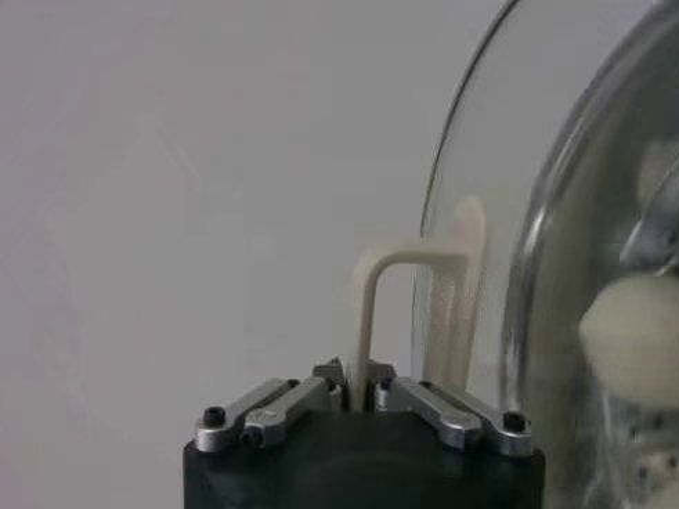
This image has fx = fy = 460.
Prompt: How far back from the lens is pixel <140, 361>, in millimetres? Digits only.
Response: 515

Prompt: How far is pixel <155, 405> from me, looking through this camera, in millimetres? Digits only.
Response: 526

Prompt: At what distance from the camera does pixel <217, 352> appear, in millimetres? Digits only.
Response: 515

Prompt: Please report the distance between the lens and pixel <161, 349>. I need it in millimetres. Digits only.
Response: 513

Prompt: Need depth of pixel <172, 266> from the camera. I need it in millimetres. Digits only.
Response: 493

